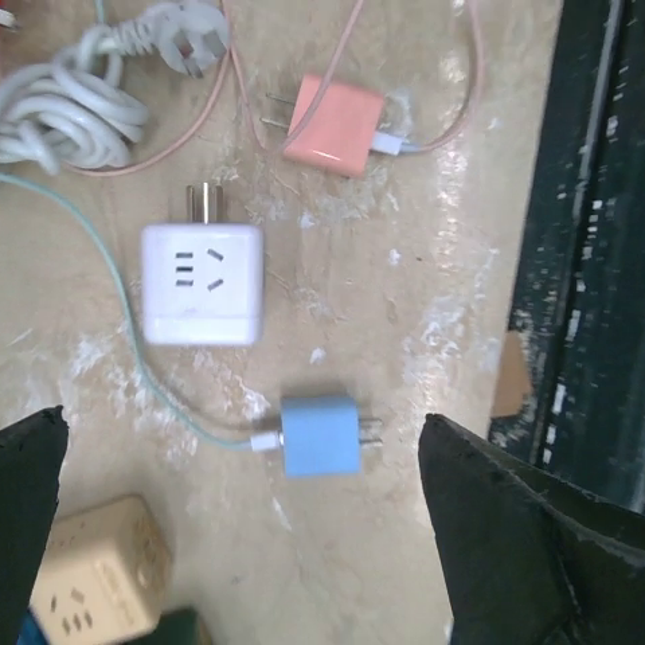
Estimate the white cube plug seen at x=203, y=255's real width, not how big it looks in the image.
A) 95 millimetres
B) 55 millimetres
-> B)
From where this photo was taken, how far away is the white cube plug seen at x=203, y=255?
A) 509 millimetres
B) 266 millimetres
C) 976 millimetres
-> B)
